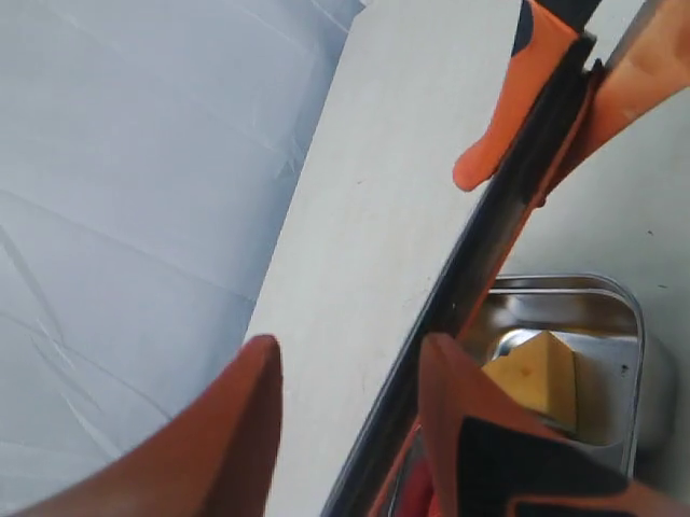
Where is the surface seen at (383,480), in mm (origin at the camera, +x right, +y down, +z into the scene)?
(11, 65, 141)

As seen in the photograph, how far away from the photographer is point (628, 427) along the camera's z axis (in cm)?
23.9

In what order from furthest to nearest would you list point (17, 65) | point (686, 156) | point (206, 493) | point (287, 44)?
point (287, 44) → point (17, 65) → point (686, 156) → point (206, 493)

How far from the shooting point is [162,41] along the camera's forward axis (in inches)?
29.51

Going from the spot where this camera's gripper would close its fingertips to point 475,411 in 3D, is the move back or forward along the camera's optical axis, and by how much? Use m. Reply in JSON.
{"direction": "back", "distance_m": 0.036}

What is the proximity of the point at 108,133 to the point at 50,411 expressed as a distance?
0.338 metres

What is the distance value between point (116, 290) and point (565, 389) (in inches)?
20.96

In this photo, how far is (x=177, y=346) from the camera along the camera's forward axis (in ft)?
2.262

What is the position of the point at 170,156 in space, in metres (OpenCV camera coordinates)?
(-0.235, -0.106, 0.728)

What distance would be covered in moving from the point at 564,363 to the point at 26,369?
54.7 centimetres

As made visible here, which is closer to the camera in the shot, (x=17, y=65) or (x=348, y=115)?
(x=17, y=65)

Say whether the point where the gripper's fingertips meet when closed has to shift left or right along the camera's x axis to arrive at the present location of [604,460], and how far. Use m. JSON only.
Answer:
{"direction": "right", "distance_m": 0.117}

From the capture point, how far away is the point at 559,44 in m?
0.155

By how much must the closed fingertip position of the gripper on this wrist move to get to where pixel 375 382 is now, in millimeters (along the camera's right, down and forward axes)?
(26, 95, 335)

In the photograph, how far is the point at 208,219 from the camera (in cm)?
74.8

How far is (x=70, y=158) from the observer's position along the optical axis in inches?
25.48

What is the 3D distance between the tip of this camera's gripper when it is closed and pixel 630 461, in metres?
0.178

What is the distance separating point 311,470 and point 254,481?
1.341 ft

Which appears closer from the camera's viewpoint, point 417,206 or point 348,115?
point 417,206

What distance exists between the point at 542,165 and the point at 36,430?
61.8 centimetres

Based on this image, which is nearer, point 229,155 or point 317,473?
point 317,473

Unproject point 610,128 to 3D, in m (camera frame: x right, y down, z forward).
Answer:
(0.080, -0.031, 0.160)

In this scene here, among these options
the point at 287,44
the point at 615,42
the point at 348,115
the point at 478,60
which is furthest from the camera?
the point at 287,44

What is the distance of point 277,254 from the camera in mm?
727

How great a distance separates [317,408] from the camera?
49.8 cm

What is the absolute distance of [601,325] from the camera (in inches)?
12.65

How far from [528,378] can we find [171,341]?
0.500 m
